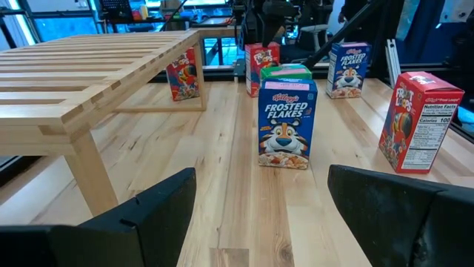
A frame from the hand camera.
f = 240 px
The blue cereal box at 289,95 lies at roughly 31.3 centimeters from the camera.
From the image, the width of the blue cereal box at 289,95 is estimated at 7.4 centimeters.
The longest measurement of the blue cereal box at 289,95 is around 13.0 centimeters.
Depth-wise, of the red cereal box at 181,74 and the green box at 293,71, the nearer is the green box.
